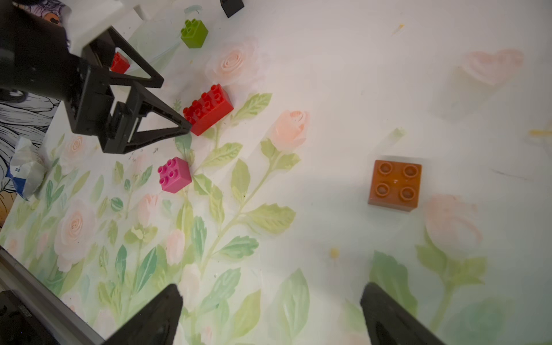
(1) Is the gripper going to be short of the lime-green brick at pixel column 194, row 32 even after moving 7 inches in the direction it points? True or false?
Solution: True.
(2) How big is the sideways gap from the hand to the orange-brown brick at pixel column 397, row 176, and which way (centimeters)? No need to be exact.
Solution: right: 10
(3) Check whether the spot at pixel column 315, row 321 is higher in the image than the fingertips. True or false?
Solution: False.
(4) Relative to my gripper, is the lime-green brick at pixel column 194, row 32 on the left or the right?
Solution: left
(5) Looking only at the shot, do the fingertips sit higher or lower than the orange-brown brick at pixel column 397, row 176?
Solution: Lower.
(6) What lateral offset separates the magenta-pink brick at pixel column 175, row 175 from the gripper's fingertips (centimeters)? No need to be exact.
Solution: left: 12
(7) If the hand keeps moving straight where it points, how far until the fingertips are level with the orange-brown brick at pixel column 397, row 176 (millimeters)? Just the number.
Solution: 72
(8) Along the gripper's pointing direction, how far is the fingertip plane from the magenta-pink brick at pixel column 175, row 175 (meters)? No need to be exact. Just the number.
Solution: 0.15
